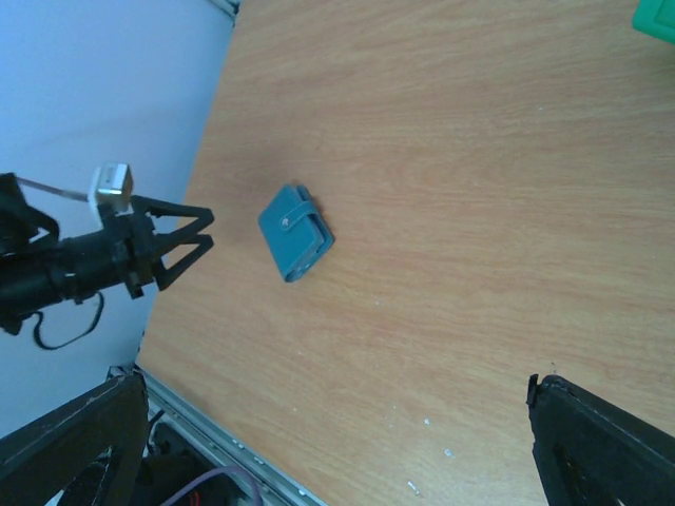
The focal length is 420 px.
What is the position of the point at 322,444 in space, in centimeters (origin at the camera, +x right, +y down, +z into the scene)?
(-1.2, 19.8, 42.1)

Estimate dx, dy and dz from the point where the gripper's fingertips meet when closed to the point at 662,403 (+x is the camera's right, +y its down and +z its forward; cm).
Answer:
(20.7, 6.3, 16.4)

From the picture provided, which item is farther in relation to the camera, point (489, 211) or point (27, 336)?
point (27, 336)

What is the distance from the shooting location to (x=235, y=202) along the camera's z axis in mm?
622

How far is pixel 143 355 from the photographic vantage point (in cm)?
69.6

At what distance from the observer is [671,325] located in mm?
265

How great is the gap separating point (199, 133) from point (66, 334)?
433 mm

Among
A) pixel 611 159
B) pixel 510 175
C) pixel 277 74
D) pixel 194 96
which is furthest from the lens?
pixel 194 96

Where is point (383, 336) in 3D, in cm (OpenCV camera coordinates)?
(4.7, 8.4, 40.3)

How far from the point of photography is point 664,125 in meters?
0.292

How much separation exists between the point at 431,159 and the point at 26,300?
0.395 meters

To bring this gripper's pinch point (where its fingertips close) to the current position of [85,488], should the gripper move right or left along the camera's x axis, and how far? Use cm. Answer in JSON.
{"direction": "left", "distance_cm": 4.9}

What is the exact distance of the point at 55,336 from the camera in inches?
26.83

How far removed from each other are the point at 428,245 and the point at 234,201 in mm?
339

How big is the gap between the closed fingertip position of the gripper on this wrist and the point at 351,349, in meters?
0.335

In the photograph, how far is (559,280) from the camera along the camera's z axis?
0.314m

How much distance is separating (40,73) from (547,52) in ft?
2.255

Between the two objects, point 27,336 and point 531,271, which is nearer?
point 531,271

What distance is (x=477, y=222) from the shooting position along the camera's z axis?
14.46 inches

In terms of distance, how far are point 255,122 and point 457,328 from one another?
0.447m

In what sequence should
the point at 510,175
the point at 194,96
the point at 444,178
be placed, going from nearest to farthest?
the point at 510,175 < the point at 444,178 < the point at 194,96

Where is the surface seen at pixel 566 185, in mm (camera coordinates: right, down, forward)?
(184, -51, 326)

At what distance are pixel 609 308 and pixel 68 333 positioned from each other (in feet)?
2.515

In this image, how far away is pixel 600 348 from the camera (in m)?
0.287

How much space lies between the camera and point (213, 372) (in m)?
0.561

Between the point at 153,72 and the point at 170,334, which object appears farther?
the point at 153,72

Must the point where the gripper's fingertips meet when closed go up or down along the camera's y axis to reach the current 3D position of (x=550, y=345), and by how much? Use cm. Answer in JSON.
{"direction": "down", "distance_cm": 3.7}
